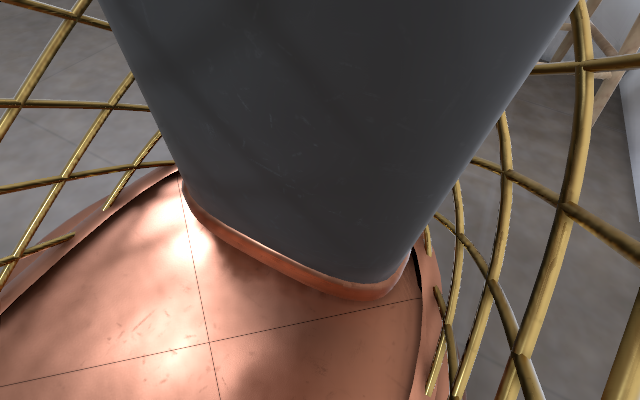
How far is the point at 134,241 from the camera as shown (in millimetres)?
367

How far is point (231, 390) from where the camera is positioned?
0.934 feet

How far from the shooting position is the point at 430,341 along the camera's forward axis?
1.021 feet

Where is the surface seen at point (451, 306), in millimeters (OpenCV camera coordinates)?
(127, 103, 293)

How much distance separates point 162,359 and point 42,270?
6.70 inches

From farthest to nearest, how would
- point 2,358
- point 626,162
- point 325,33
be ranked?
1. point 626,162
2. point 2,358
3. point 325,33

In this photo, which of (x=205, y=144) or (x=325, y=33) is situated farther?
(x=205, y=144)

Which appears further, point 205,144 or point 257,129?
point 205,144

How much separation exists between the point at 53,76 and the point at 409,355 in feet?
3.710

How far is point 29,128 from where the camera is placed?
2.419 feet

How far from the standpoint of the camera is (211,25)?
15.2 cm

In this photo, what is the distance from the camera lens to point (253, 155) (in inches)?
8.57

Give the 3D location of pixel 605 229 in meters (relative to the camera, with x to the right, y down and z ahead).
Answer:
(0.123, 0.013, 0.131)

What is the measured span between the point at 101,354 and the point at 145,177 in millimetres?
216

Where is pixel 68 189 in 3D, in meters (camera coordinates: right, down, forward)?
(-0.532, -0.022, 0.642)

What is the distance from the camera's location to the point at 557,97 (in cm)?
95.6

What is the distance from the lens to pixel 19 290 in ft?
1.034

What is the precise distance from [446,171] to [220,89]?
0.143 meters

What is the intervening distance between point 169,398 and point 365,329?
0.197 m

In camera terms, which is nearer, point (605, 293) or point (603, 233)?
point (603, 233)

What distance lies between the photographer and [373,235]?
23.7cm

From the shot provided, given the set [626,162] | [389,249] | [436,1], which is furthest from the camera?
[626,162]

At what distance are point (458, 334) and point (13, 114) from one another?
0.634 meters
